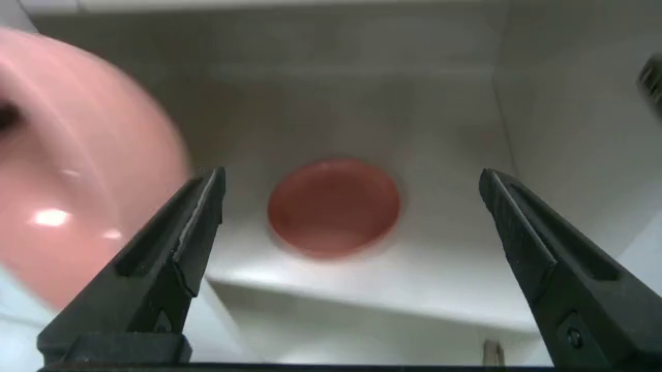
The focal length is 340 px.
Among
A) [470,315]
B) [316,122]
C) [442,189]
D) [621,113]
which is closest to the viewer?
[621,113]

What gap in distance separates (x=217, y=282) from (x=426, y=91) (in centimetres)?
51.0

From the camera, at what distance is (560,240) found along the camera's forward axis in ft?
0.28

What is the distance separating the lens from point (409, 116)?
604 mm

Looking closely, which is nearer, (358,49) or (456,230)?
(456,230)

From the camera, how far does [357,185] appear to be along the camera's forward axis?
457 mm

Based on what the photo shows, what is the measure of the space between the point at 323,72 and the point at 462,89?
28.9 cm

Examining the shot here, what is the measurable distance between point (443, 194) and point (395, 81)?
326 mm

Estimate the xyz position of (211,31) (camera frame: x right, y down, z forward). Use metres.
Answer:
(-0.246, -0.325, 0.693)

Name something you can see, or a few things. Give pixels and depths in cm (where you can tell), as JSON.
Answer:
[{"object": "pink bowl", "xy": [71, 177]}, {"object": "small red dish", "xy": [333, 207], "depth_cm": 44.6}]

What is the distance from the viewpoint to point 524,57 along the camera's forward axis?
18.61 inches

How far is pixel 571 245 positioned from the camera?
0.08 meters

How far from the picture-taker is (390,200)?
43.6 cm

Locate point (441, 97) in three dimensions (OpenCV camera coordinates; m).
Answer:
(0.213, -0.170, 0.636)

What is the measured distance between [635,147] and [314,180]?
1.090 ft

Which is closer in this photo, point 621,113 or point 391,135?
point 621,113

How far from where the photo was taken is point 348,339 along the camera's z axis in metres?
0.59

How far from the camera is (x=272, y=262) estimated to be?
411mm
